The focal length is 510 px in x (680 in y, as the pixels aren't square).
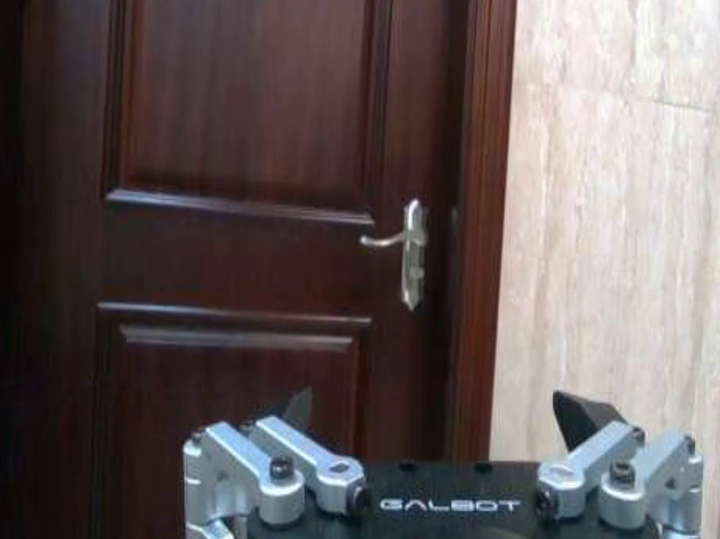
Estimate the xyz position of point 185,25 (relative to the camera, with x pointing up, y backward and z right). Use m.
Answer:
(0.300, -0.843, -0.284)

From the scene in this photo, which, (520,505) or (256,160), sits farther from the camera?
(256,160)

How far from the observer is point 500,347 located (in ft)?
2.741

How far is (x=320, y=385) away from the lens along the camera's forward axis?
0.905 m

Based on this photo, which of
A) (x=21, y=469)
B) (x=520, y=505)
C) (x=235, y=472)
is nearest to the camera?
(x=520, y=505)

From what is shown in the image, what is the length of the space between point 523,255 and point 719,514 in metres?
0.532

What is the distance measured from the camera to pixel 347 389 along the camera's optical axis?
0.914m

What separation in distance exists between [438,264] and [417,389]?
176 mm

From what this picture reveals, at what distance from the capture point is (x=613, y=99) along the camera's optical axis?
0.840m

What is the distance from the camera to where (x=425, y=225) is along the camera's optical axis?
0.898 metres

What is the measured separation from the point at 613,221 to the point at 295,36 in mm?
602

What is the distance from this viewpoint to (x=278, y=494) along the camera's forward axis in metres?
0.143

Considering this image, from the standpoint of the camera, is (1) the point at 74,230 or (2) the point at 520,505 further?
(1) the point at 74,230

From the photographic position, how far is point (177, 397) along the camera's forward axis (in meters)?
0.880

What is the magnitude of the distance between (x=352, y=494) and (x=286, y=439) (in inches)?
1.23

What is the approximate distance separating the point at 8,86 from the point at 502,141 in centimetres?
74.2

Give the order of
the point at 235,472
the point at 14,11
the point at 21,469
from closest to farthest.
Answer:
the point at 235,472, the point at 14,11, the point at 21,469

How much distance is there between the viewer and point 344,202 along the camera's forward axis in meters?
0.892

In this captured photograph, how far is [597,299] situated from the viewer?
0.852m

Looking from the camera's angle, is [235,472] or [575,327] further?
[575,327]

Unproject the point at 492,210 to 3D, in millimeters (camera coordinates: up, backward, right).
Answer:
(72, -800, 216)

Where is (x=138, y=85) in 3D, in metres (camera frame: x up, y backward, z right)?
(0.224, -0.840, -0.354)

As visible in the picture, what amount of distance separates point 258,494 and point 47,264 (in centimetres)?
83.2
